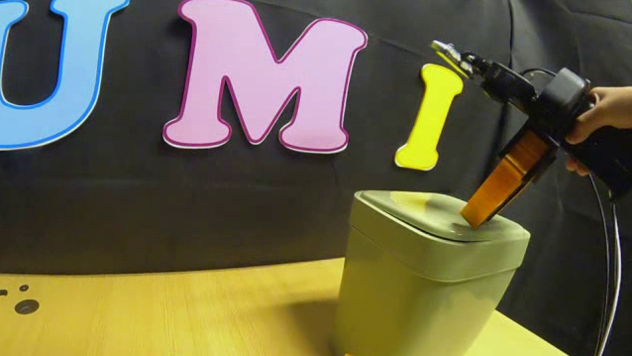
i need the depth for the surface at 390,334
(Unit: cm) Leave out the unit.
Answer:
32.4
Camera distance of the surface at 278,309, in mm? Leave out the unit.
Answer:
537
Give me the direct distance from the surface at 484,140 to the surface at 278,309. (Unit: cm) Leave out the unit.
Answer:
74.5
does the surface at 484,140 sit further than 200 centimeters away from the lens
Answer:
no
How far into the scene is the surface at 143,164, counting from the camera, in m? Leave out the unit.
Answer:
0.451
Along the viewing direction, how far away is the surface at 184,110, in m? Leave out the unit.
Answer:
0.448
